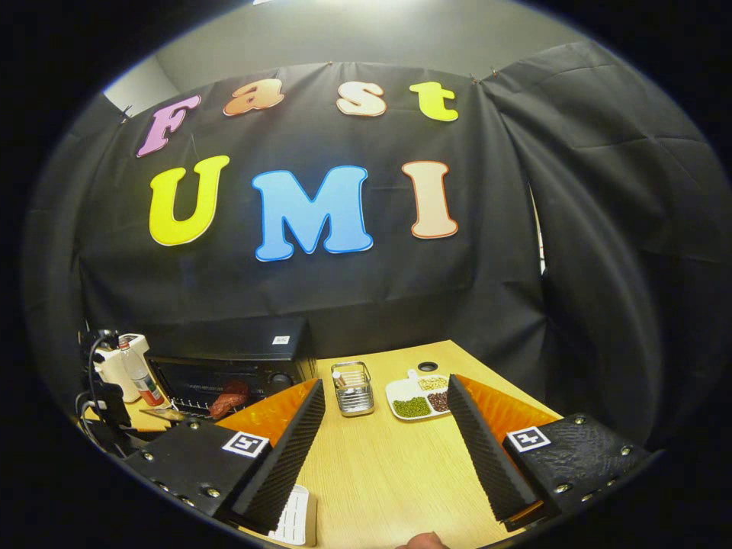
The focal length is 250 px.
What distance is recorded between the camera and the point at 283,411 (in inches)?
4.01

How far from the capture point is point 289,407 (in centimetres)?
10.7

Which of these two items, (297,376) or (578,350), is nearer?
(297,376)

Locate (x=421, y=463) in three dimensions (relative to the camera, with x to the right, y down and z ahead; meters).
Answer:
(0.079, 0.330, 0.262)

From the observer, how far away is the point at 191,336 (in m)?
0.440

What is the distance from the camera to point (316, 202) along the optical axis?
668 mm

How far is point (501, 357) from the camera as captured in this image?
2.419 ft

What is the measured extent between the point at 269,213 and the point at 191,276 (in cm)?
34.1

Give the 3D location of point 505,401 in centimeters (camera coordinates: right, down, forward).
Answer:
(7.0, 7.4, 9.4)

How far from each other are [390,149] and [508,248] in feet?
1.784

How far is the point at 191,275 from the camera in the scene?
633 millimetres

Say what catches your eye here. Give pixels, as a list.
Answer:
- plain grey wall (364, 38)
- pale wooden table (379, 472)

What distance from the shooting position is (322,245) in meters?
0.683

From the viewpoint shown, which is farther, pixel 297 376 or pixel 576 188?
pixel 576 188

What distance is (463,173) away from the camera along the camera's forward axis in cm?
72.7

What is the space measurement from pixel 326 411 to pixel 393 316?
14.99 inches

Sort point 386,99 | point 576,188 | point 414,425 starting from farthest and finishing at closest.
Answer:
point 386,99, point 576,188, point 414,425

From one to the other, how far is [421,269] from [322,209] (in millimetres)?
356
